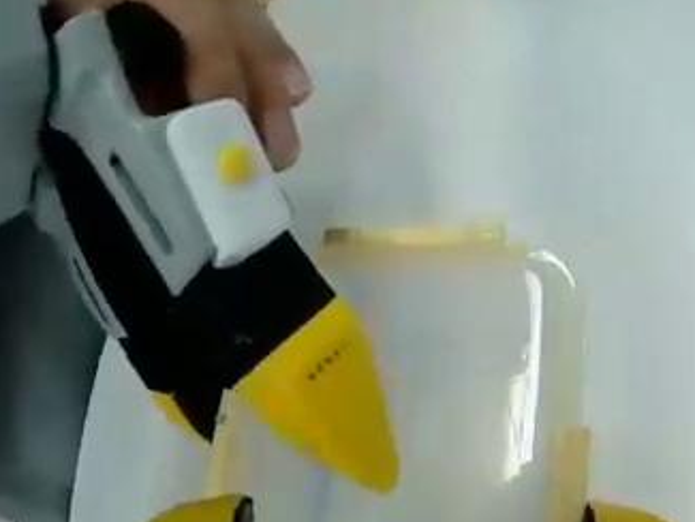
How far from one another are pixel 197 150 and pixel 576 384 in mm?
170

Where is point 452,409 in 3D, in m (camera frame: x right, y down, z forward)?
(0.045, 0.066, 0.187)

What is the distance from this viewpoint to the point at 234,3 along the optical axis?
0.332 ft

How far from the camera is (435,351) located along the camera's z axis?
0.20 meters

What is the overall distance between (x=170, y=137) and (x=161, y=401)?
0.10 meters

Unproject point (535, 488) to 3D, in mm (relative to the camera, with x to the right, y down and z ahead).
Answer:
(75, 94, 155)

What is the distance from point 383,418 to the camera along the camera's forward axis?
10.5 cm

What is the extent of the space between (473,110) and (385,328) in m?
0.15

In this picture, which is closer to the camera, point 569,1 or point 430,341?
point 430,341

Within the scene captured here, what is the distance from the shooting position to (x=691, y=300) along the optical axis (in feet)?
0.53

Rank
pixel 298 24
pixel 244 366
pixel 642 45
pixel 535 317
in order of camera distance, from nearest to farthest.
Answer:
pixel 244 366
pixel 535 317
pixel 642 45
pixel 298 24

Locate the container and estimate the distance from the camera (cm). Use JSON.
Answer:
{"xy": [439, 446], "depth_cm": 18.1}

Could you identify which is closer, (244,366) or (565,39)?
(244,366)

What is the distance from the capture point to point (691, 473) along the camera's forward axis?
0.419ft

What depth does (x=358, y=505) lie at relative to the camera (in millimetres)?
182

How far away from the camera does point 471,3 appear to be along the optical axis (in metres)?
0.33

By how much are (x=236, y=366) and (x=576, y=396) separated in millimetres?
145

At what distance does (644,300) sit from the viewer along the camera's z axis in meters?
0.17
